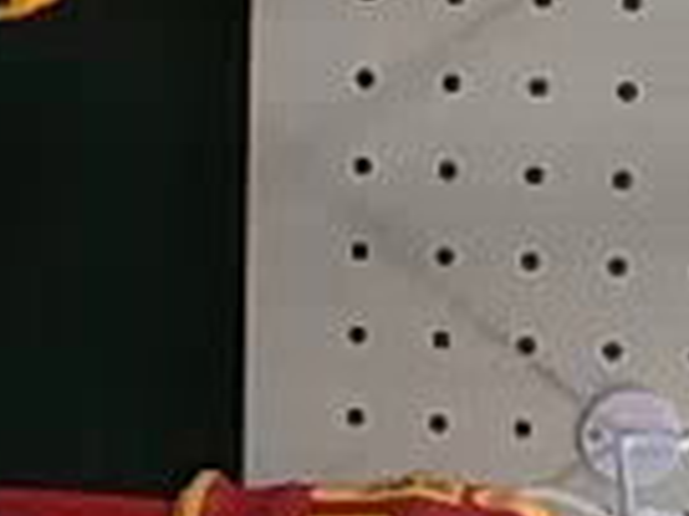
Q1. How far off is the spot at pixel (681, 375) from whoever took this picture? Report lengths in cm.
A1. 35.6 cm.

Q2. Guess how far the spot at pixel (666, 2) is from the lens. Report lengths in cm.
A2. 33.5 cm.

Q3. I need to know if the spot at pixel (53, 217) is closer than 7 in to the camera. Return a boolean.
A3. False

